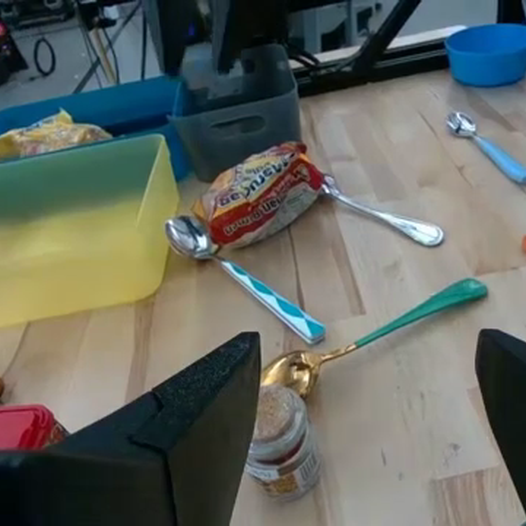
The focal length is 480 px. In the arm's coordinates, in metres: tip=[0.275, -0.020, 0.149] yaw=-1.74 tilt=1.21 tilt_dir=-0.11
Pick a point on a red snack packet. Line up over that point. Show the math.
Red snack packet: pixel (262, 190)
Spot straight below the gripper: below the picture
Error right in the picture ≈ -0.084 m
Error up in the picture ≈ 0.273 m
Picture right, in the arm's axes = (cos(yaw), sin(yaw)) = (cos(-1.74), sin(-1.74)) = (-0.168, -0.986)
Picture up, in the arm's axes = (-sin(yaw), cos(yaw)) = (0.986, -0.168)
Move = error right * picture right + error up * picture up = -0.084 * (-0.168, -0.986) + 0.273 * (0.986, -0.168) = (0.283, 0.037) m
Goal = tip + move = (0.275, -0.020) + (0.283, 0.037) = (0.558, 0.017) m
Length of the move = sqrt(0.283^2 + 0.037^2) = 0.285 m
Lined up before the move (within 0.02 m)? 0.285 >= 0.02, so no
